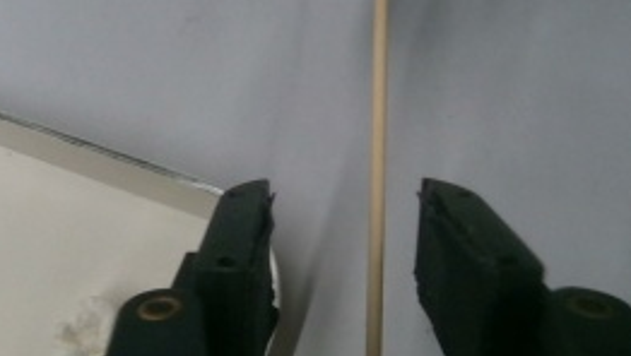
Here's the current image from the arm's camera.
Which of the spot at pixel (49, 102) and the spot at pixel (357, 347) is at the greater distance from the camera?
That's the spot at pixel (49, 102).

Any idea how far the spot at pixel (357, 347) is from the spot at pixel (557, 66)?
It's about 0.094 metres.

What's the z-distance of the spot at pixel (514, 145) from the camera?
That's 0.144 metres.

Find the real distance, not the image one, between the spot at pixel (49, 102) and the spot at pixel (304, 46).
About 0.083 metres.

